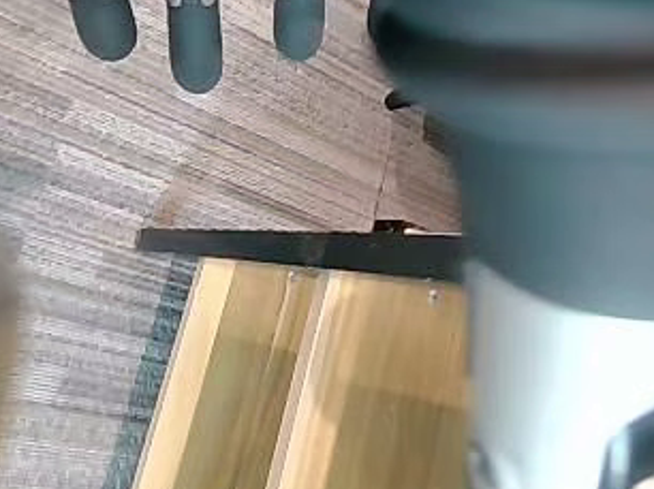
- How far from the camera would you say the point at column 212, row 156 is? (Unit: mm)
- 646 millimetres
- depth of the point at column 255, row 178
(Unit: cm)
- 67.9 centimetres
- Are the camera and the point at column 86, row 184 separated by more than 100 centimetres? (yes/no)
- no
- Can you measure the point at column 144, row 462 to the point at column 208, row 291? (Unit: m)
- 0.142 metres
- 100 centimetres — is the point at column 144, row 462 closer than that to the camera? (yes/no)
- yes
